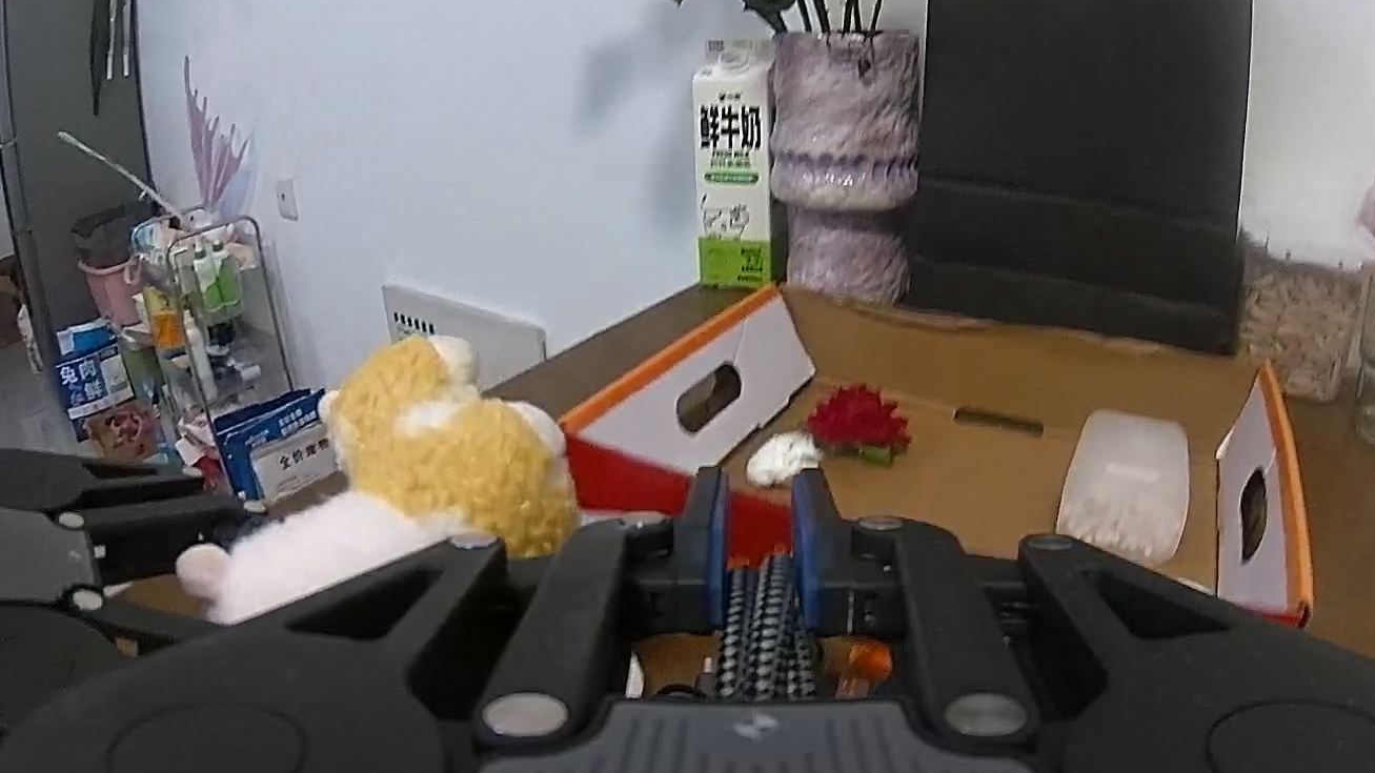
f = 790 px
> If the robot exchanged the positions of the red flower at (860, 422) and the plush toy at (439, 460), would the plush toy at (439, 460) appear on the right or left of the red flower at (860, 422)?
right
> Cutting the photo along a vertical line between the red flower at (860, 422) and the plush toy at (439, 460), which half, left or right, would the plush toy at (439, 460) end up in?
left
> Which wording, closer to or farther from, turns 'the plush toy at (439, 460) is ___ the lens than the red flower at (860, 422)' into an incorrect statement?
farther from
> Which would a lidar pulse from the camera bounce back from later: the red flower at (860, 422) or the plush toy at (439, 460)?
the red flower
